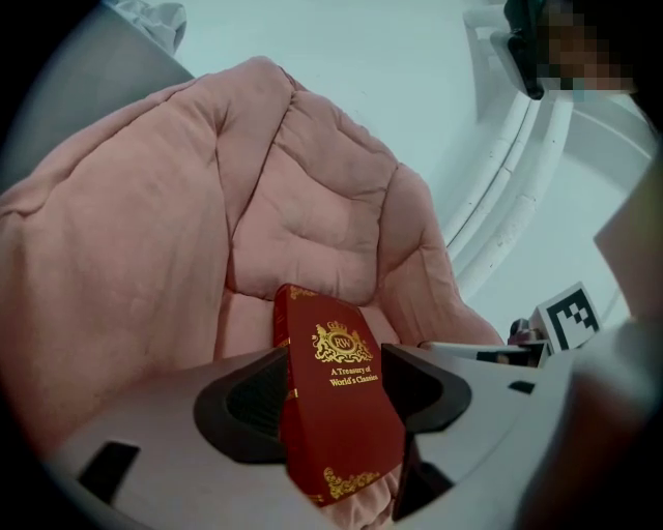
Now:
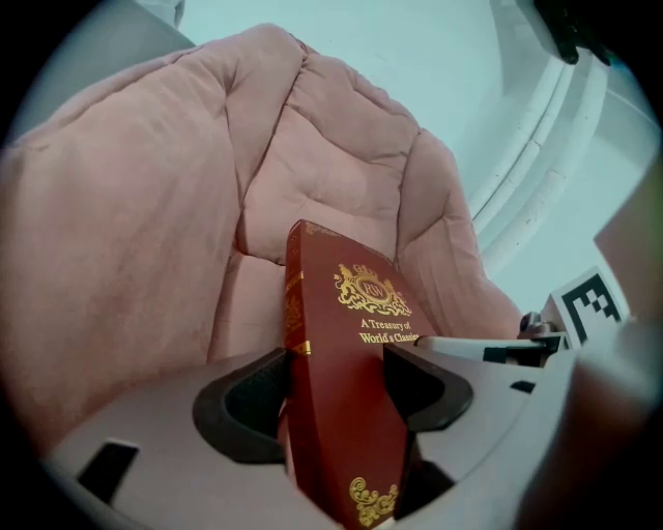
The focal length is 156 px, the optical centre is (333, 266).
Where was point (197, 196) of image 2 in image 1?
[195, 256]
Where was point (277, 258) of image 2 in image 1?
[264, 294]
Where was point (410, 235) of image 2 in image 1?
[389, 265]
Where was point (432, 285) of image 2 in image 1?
[411, 313]
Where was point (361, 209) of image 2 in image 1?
[342, 244]
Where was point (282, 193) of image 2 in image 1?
[269, 232]
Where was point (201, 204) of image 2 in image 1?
[199, 262]
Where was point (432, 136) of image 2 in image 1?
[409, 169]
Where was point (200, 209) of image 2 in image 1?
[198, 268]
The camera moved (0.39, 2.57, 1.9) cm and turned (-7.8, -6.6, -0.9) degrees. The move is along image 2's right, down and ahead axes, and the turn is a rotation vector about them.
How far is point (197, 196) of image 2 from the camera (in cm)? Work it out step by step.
Match in image 1: (195, 256)
Lens distortion: too large to triangulate
Depth by eye: about 8.0 cm
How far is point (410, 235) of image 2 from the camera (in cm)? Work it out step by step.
Match in image 1: (389, 265)
Lens distortion: small
Without the rotation = (389, 265) rotated by (7.8, 6.6, 0.9) degrees = (411, 244)
Disparity in y = 244 - 235 = 9 px, too small to triangulate
Depth by eye: about 36.3 cm
